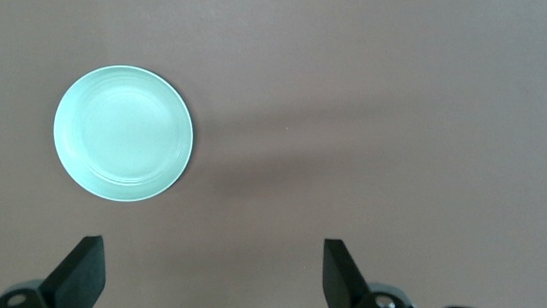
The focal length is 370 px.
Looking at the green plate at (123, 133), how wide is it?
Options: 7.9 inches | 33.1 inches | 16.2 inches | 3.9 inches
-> 7.9 inches
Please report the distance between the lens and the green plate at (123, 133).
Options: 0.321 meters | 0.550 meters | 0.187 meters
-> 0.550 meters
